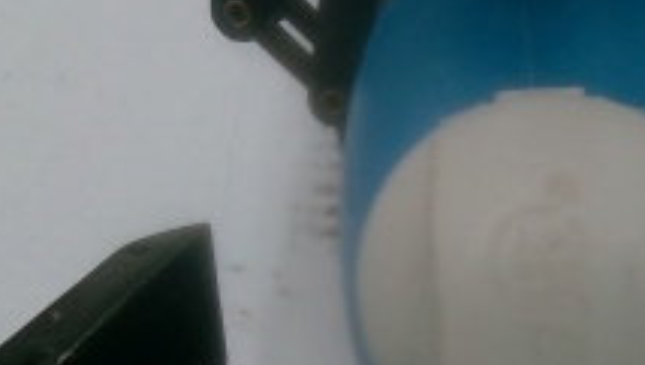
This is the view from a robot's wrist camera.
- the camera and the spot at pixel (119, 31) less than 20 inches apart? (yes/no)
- yes
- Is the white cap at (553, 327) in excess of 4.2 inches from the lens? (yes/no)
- no
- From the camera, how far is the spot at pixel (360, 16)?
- The depth is 3.8 inches.
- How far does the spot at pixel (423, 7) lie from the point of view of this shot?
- Maybe 3.4 inches.
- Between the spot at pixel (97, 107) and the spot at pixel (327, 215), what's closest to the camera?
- the spot at pixel (327, 215)
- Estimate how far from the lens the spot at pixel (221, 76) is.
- 14.9 inches.
